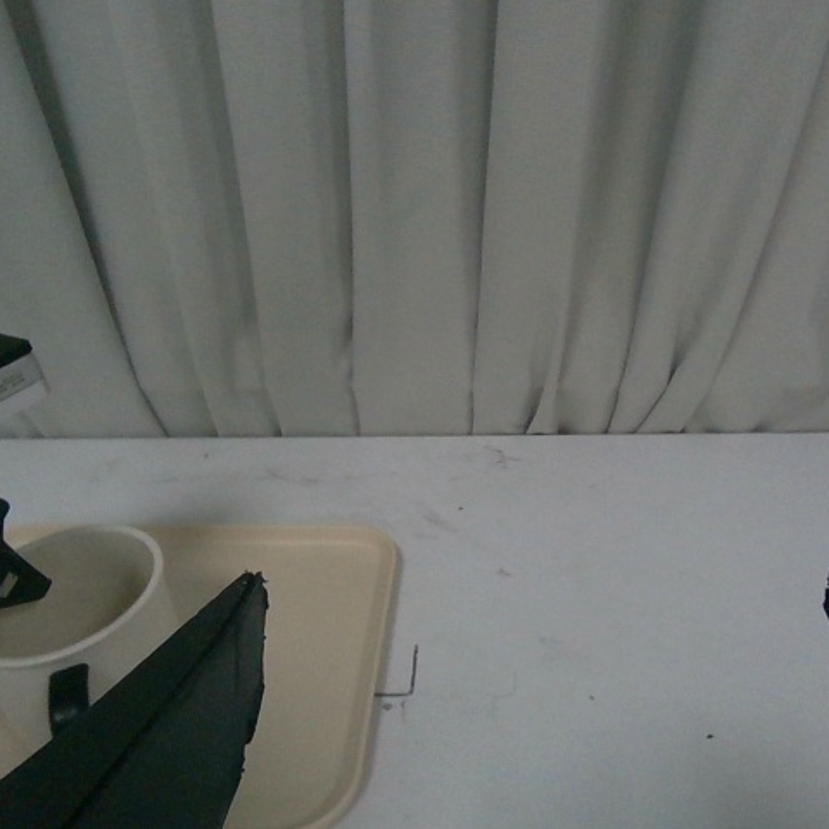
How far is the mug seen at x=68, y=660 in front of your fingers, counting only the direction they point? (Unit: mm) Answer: 130 mm.
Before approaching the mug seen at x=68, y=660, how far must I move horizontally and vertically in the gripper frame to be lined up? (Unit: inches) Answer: 7.1 in left and 6.7 in down.
